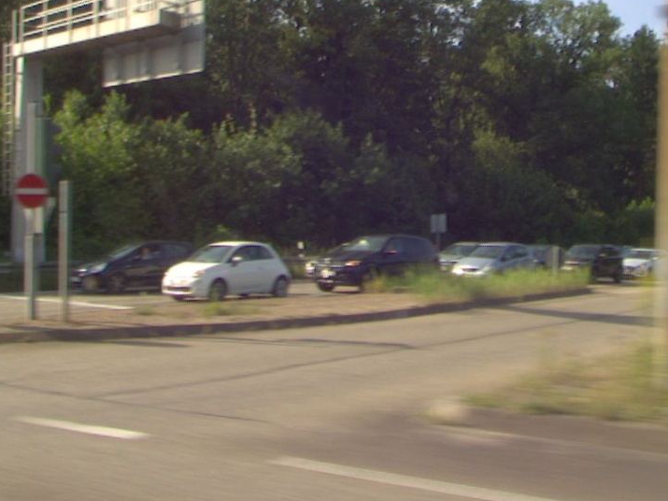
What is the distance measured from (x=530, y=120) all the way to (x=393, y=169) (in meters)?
21.2

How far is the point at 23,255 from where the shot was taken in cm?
2828

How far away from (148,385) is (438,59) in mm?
56587

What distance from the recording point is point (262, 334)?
15977 millimetres

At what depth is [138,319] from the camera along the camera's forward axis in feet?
52.5

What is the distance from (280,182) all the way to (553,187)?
24346 mm

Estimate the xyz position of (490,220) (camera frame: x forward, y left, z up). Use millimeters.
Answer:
(58665, -10119, 1873)

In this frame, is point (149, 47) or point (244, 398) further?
point (149, 47)

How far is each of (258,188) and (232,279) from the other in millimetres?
18066

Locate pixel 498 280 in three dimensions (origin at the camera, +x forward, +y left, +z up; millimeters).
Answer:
(28028, -5077, -900)

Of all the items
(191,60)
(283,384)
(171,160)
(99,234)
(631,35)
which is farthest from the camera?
(631,35)

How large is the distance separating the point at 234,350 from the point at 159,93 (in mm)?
40359

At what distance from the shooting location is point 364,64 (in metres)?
62.2

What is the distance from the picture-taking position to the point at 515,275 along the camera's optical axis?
29.0 meters

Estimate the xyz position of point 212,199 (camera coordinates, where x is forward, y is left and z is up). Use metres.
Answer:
(41.26, 5.38, 2.18)

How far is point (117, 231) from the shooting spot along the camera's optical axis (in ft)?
110

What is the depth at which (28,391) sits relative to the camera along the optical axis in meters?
9.59

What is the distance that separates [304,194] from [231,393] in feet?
115

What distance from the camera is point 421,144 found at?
64673mm

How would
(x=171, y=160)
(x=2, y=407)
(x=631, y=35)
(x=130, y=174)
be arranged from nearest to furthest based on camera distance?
(x=2, y=407)
(x=130, y=174)
(x=171, y=160)
(x=631, y=35)

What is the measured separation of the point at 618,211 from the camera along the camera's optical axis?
6741 cm

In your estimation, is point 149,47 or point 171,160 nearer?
point 149,47

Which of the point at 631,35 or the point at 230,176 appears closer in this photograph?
the point at 230,176
